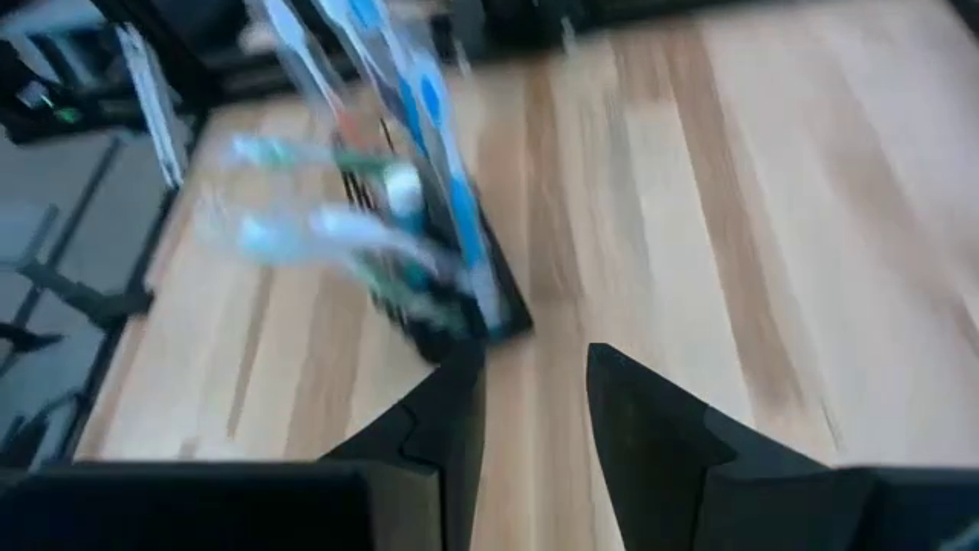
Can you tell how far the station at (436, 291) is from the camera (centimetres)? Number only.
29.9
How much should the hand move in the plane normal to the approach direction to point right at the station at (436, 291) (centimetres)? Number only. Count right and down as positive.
[-4.3, 5.8]
